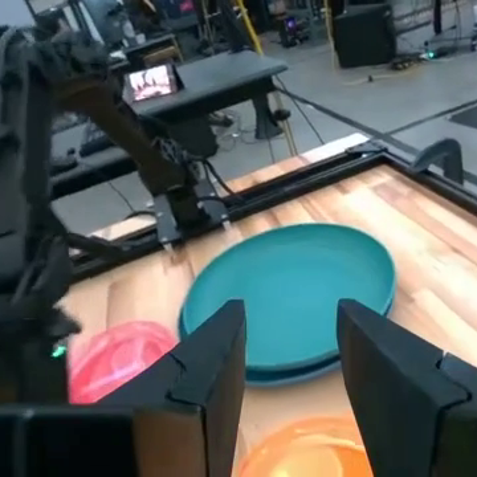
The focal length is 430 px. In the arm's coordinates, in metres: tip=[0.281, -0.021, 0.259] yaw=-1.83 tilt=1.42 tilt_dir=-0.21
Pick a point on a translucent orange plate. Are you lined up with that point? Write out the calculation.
Translucent orange plate: at (314, 449)
Spot straight below the gripper: below the image
Gap right in the image ≈ -0.035 m
Gap up in the image ≈ 0.142 m
Image right, in the arm's axes = (cos(yaw), sin(yaw)) = (cos(-1.83), sin(-1.83)) = (-0.256, -0.967)
Image up, in the arm's axes = (-sin(yaw), cos(yaw)) = (0.967, -0.256)
Move = gap right × image right + gap up × image up = -0.035 × (-0.256, -0.967) + 0.142 × (0.967, -0.256) = (0.146, -0.003) m
Target = tip + move = (0.281, -0.021) + (0.146, -0.003) = (0.427, -0.024) m
Length of the move = √(0.146² + (-0.003)²) = 0.146 m
Lined up (within 0.02 m)? 0.146 ≥ 0.02, so no
